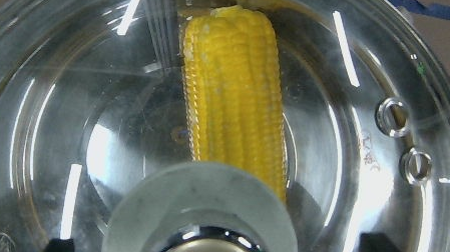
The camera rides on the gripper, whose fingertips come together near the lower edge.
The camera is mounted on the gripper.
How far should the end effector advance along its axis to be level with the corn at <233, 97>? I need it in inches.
3 inches
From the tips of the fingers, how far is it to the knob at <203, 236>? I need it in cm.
3 centimetres
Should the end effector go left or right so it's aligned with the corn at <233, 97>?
right
